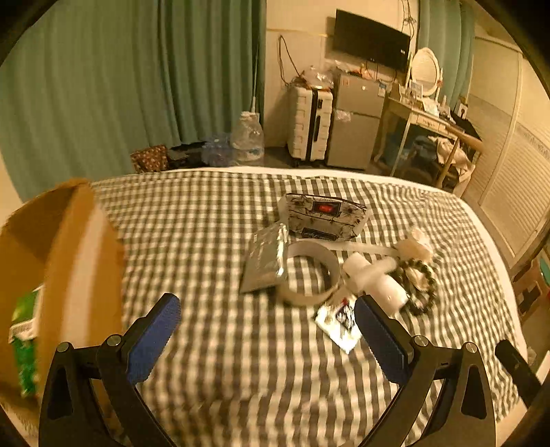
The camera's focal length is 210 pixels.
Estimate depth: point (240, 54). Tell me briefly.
Approximately 4.2ft.
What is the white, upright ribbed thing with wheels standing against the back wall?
It looks like a hard-shell suitcase.
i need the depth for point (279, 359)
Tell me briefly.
Depth: 0.6ft.
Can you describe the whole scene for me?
A black-and-white checked cloth fills the middle of the view, with a cluster of small items on it, including a roll of tape, plastic packages and white bottle-like objects. Dark gripper fingers reach in from the bottom corners, and an open cardboard box sits at the left. Behind are green curtains, a suitcase, a small fridge, a wall-mounted screen and a table with a mirror.
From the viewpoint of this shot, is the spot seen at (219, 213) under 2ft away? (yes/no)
yes
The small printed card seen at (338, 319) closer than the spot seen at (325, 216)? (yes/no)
yes
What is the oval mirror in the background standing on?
It is standing on a small light-colored table or desk near the right side of the room.
